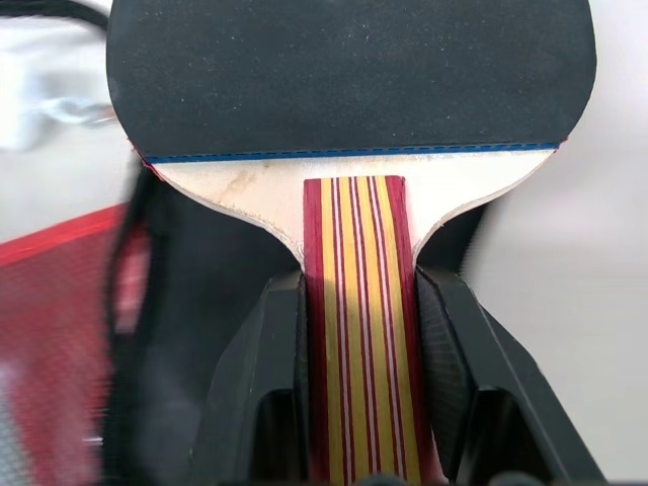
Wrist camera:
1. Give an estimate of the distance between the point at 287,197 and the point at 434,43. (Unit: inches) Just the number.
2.3
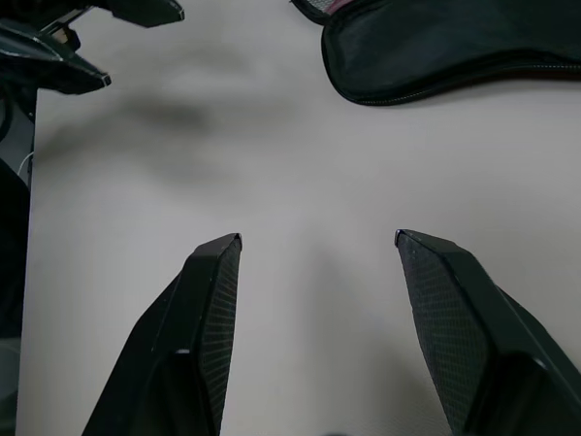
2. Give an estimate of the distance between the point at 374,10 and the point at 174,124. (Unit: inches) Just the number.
6.4
